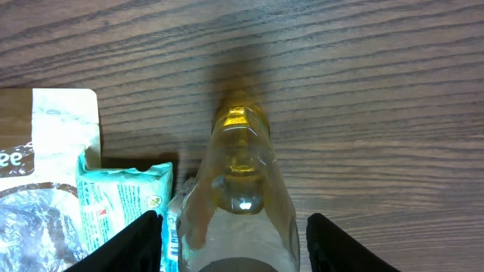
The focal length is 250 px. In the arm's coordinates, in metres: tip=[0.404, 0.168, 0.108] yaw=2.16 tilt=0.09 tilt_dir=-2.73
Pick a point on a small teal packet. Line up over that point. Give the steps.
Small teal packet: pixel (119, 193)
Going straight down, the gripper lands at: (238, 132)
Gap right in the picture ≈ -0.091 m
Gap up in the picture ≈ -0.039 m
Picture right, in the arm's axes = (cos(yaw), sin(yaw)) = (cos(2.16), sin(2.16)) = (-0.556, 0.831)
Picture up, in the arm's axes = (-sin(yaw), cos(yaw)) = (-0.831, -0.556)
Move = gap right · picture right + gap up · picture up = -0.091 · (-0.556, 0.831) + (-0.039) · (-0.831, -0.556) = (0.083, -0.054) m
Target = tip + move = (0.404, 0.168) + (0.083, -0.054) = (0.487, 0.114) m
Length of the move = √(0.083² + (-0.054)²) = 0.099 m
Already lined up (within 0.02 m)? 0.099 ≥ 0.02, so no
